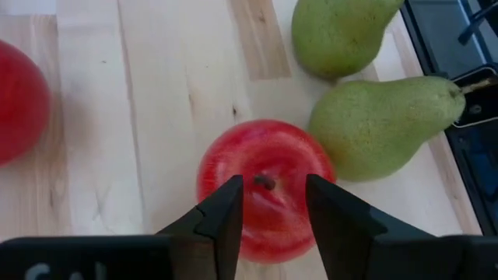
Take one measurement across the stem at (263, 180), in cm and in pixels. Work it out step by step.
Real size ≈ 1.1 cm
Edge pixels: (254, 176), (274, 186)
Apparent size = √((274 − 254)² + (186 − 176)²) = 22 px
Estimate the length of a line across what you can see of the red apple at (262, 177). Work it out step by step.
Real size ≈ 6.9 cm
Edge pixels: (227, 130), (313, 244)
Apparent size = √((313 − 227)² + (244 − 130)²) = 143 px
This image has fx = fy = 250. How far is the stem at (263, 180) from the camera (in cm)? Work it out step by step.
Depth = focal length × real size ÷ apparent size = 250 × 1.1 ÷ 22 = 12.5 cm
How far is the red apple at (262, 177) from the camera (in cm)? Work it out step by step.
Depth = focal length × real size ÷ apparent size = 250 × 6.9 ÷ 143 = 12.1 cm
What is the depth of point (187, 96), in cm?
19.8
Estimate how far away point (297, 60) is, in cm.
22.6
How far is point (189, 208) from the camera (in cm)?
17.9
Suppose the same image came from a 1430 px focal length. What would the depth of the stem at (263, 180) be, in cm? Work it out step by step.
Depth = focal length × real size ÷ apparent size = 1430 × 1.1 ÷ 22 = 71.5 cm
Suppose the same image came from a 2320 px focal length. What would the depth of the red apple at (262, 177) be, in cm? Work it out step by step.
Depth = focal length × real size ÷ apparent size = 2320 × 6.9 ÷ 143 = 111.9 cm
